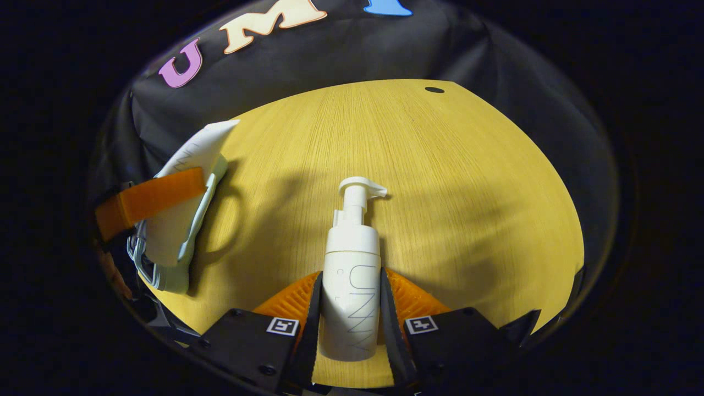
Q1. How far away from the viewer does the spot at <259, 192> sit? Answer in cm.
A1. Somewhere near 21.7cm.

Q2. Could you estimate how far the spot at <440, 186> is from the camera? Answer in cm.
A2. It's about 17.9cm away.

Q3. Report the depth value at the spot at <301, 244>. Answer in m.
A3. The spot at <301, 244> sits about 0.165m away.

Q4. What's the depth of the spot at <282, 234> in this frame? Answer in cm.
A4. Estimated at 17.4cm.

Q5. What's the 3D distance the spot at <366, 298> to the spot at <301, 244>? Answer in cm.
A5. approx 9.0cm

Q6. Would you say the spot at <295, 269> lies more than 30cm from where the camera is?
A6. nope

